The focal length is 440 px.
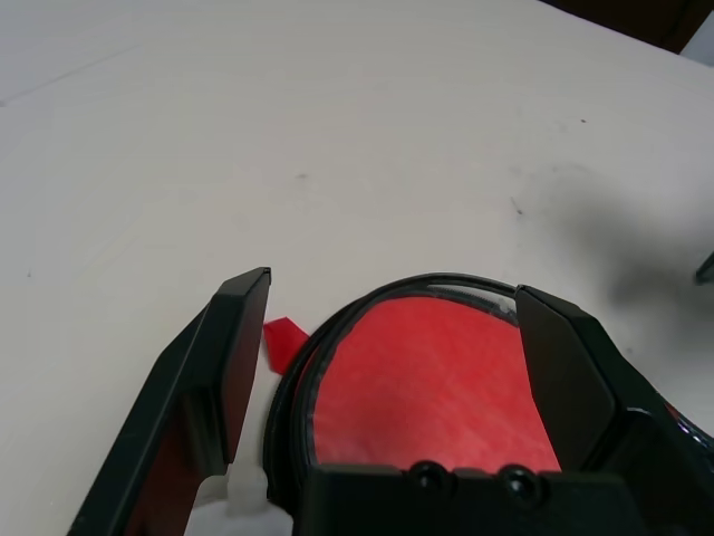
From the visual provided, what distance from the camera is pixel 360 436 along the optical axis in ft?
0.661

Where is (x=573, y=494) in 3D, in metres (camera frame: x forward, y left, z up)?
(0.059, -0.029, -0.030)

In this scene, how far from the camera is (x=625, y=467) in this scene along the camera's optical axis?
81mm

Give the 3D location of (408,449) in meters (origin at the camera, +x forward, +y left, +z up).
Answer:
(0.202, -0.024, -0.082)

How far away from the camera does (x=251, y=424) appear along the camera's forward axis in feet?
0.673

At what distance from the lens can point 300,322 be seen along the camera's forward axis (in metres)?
0.242

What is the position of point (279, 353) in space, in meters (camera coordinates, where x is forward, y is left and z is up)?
(0.224, 0.039, -0.042)

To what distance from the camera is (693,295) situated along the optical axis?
1.008 ft

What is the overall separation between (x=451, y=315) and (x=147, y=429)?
198 mm

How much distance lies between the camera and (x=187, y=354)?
0.277ft

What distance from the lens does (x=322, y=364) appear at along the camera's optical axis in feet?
0.702

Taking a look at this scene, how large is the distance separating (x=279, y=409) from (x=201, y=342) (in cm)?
12.6

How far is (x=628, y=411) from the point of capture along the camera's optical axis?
77 mm

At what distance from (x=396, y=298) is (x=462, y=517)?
0.194 m

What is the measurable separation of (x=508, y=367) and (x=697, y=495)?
16.9 cm

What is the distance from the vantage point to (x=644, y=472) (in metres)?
0.077
